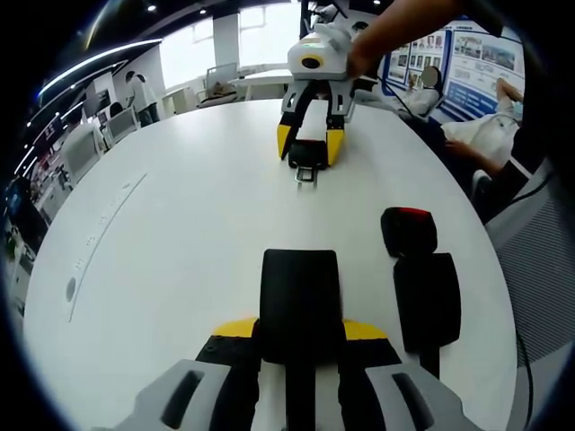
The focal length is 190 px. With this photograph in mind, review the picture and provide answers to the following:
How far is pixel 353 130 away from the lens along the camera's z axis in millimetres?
342

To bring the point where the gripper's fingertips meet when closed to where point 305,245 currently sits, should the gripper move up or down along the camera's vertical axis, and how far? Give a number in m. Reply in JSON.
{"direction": "up", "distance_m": 0.046}

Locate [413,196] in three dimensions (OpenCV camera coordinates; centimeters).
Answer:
(15.5, -4.7, 21.4)

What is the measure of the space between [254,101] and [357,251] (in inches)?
24.21

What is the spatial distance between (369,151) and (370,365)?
1.015 ft

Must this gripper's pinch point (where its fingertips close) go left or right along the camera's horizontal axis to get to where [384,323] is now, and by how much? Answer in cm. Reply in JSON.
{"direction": "right", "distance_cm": 6.5}

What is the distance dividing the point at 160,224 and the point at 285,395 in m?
0.220

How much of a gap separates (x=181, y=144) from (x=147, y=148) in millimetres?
146

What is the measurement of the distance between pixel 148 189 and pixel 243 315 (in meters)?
0.261

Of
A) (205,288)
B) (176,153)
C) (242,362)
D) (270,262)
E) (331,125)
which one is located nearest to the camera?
(242,362)

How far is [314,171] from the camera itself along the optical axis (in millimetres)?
233

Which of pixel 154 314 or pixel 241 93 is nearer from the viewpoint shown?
pixel 154 314

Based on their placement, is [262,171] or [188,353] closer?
[188,353]

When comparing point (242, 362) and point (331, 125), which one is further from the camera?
point (331, 125)

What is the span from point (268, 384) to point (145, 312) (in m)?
0.126

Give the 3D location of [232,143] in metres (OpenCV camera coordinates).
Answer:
(-0.117, -0.162, 0.308)

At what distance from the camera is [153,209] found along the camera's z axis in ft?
0.675

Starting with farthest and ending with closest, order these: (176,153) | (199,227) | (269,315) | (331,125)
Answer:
(176,153) > (331,125) > (199,227) > (269,315)

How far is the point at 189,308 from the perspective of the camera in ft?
0.428

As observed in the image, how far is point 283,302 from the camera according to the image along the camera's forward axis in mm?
103

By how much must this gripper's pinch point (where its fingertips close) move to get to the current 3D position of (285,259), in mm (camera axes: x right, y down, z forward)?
(-11, -41, 8)

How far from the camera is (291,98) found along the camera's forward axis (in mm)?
231

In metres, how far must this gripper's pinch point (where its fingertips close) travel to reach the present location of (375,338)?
0.052

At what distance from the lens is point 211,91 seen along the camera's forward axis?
1862mm

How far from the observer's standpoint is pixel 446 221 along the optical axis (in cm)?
18.7

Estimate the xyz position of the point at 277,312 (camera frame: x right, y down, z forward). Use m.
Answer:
(-0.011, 0.046, 0.100)

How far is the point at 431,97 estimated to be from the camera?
42.14 inches
